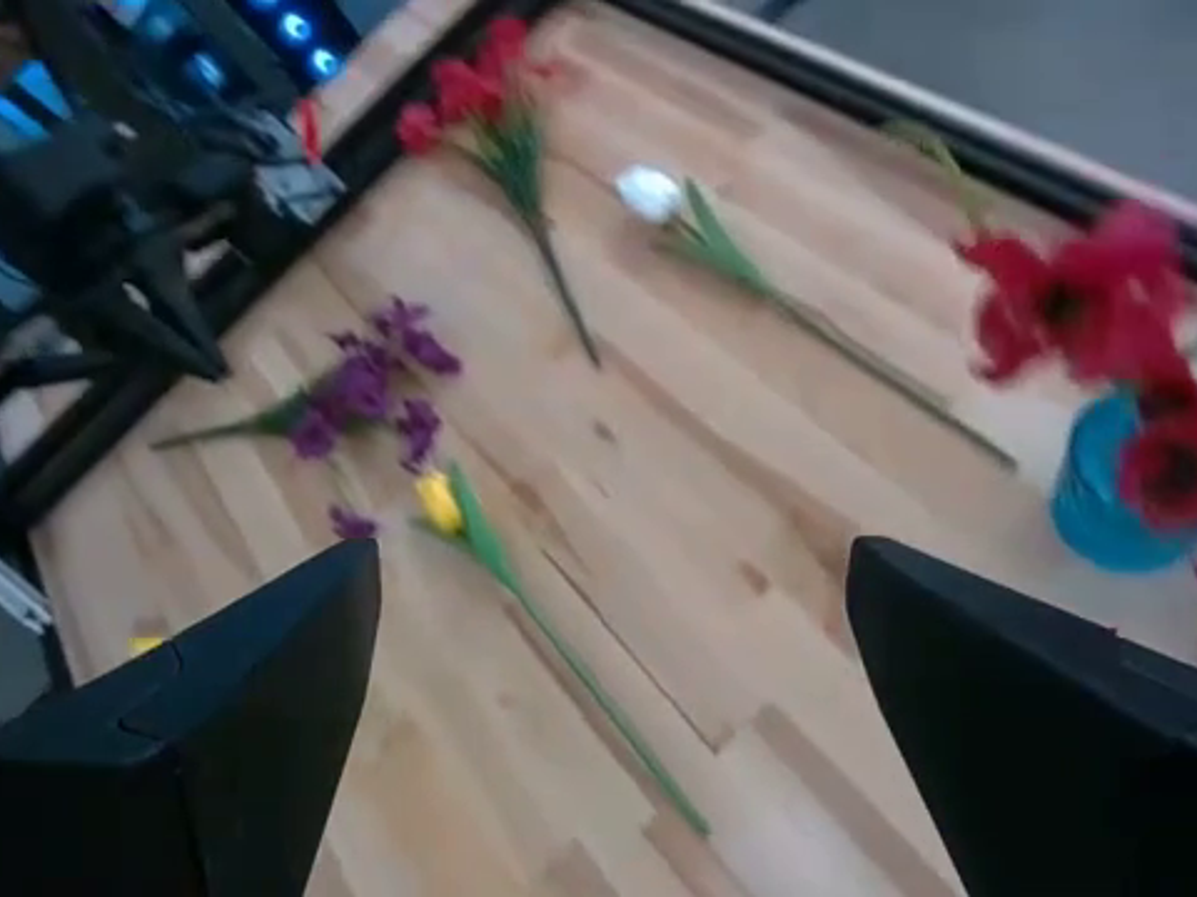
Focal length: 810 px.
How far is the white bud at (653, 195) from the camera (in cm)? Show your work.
Actual size: about 4.8 cm
Edge pixels: (628, 170), (674, 216)
Apparent size = sqrt((674 - 628)^2 + (216 - 170)^2) = 65 px
Distance from the camera = focal length * actual size / apparent size = 810 * 4.8 / 65 = 59.8 cm
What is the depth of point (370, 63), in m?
0.814
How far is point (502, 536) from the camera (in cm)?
54.2
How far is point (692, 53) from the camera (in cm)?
64.8
